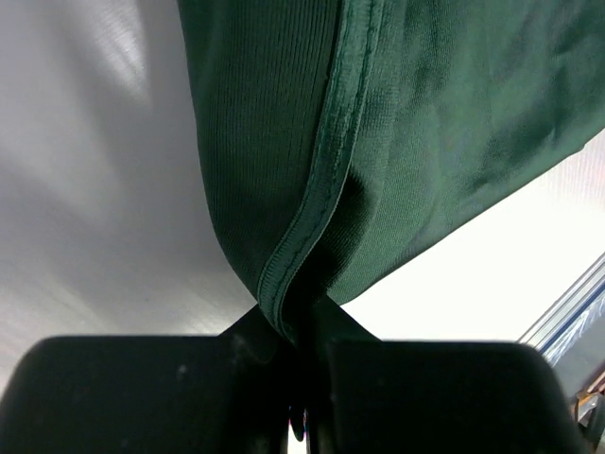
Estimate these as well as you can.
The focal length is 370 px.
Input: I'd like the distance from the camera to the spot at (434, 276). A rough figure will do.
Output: 0.21 m.
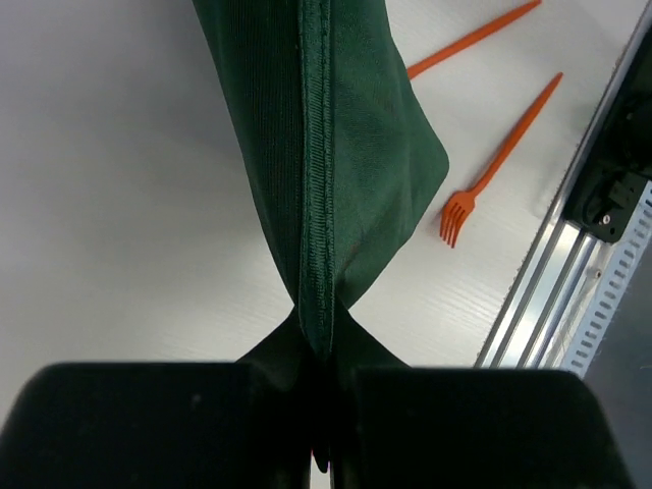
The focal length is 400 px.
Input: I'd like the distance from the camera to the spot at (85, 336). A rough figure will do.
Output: 0.25 m.
